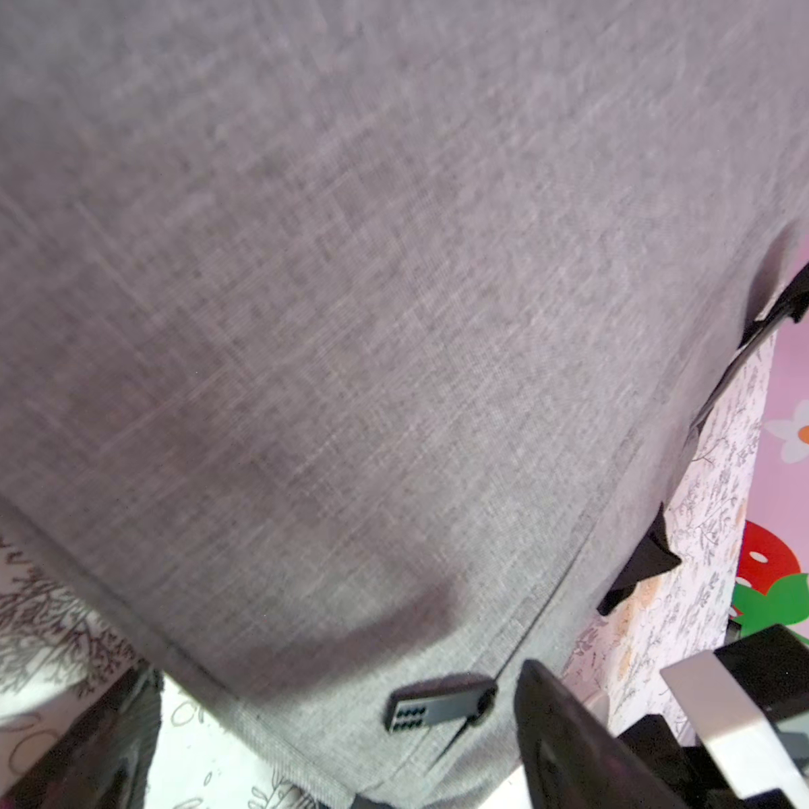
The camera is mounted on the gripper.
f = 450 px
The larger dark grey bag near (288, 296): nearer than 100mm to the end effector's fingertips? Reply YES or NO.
YES.
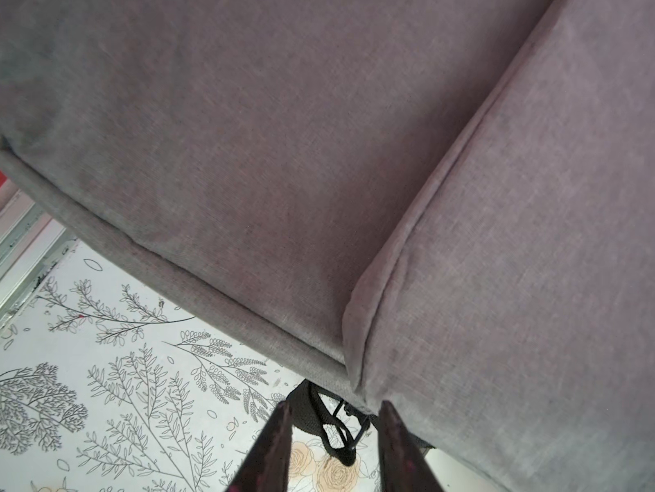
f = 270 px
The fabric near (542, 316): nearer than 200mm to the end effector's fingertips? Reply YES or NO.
YES.
